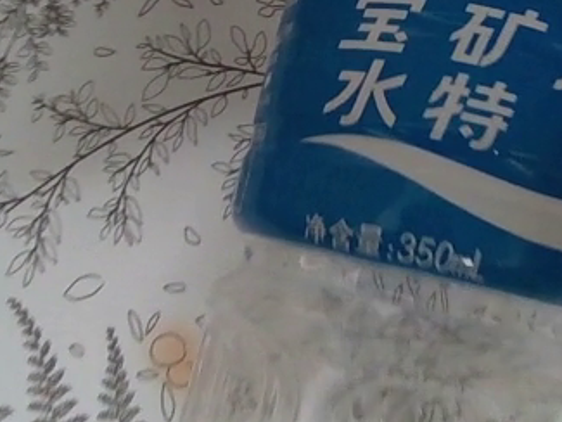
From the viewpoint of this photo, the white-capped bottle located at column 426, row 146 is 9.2 cm away.
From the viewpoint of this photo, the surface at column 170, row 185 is 16.8 cm away.
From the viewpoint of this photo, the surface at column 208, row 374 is 16.1 cm away.
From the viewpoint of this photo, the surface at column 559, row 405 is 14.5 cm away.
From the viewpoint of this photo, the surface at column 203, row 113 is 16.8 cm away.
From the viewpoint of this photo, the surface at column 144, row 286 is 16.7 cm away.
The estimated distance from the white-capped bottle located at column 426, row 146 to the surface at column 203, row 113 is 8.6 cm.
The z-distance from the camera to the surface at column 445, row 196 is 9.2 cm.
